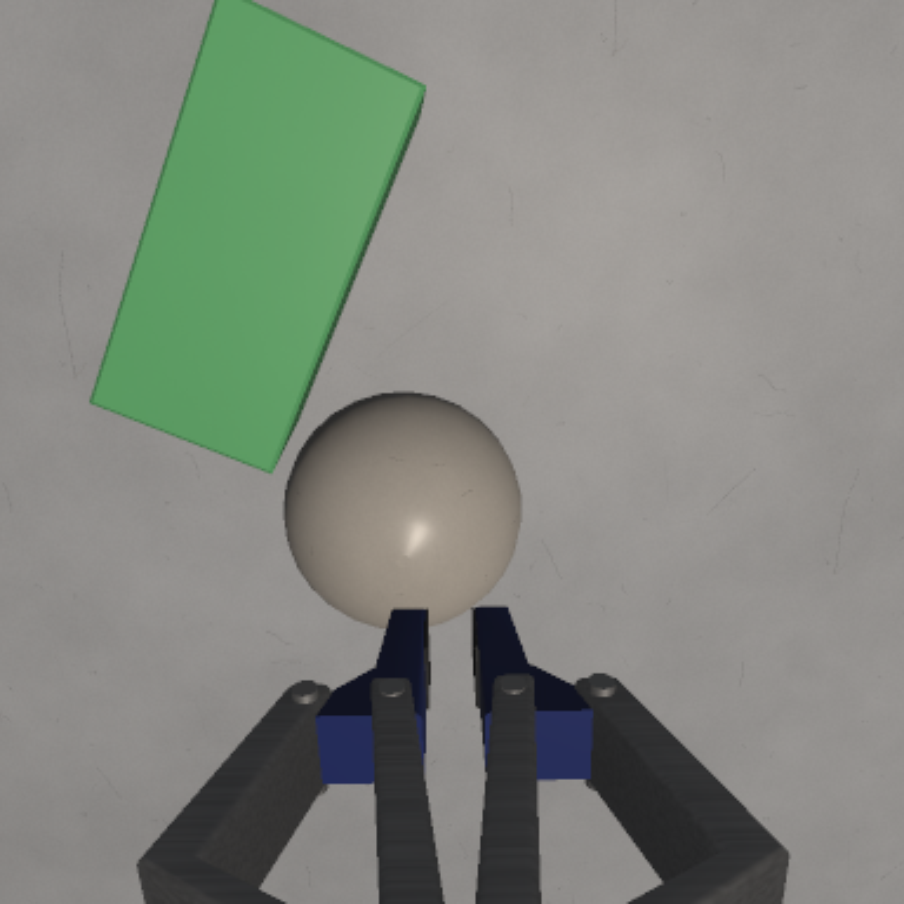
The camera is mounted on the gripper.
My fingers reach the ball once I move 1.0 centimetres to the left, 2.9 centimetres up and 0.1 centimetres forward.
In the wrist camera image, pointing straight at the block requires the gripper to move up.
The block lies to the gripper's left.
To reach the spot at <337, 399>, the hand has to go left.
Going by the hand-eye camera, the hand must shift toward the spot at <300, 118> up.
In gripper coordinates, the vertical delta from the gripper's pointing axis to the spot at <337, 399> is 3.8 centimetres up.
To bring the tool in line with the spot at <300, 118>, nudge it left.
